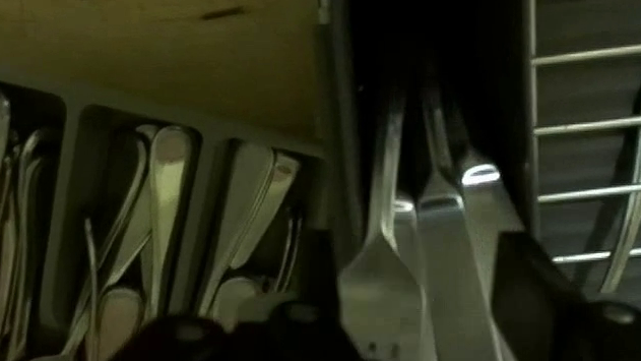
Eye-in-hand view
Q1. From the camera's point of view, how much farther is the spot at (274,239) than the knife at pixel (463,307), in cm?
A1. 16.8

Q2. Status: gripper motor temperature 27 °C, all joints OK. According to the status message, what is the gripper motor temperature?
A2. The gripper motor temperature is 27 °C.

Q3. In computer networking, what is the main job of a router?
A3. A router forwards data packets between different networks.

Q4. Say whether the spot at (1,24) is located less than 50 cm from the camera that shot this. Write 1 for yes and 0 for no.
A4. 1

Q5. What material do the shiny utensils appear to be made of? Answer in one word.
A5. Metal

Q6. Find the depth of the point at pixel (377,288). Measure in cm.
A6. 19.6

Q7. what is distance of the spot at (144,92) to the camera
Measure in cm.
A7. 36.3

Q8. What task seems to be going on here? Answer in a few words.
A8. Sorting cutlery

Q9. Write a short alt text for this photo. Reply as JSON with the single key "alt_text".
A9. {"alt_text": "Dim close-up of shiny silverware in dark holders, with a wire rack at the right and dark gripper parts along the bottom edge"}

